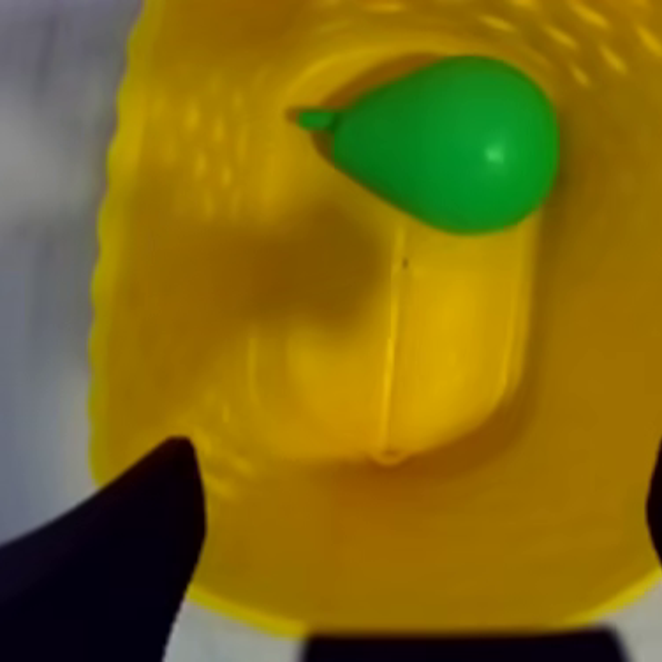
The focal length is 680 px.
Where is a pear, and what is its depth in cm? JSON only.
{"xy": [453, 139], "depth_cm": 21.6}
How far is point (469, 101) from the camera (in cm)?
21.5
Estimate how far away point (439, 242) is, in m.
0.284
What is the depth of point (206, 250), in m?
0.224
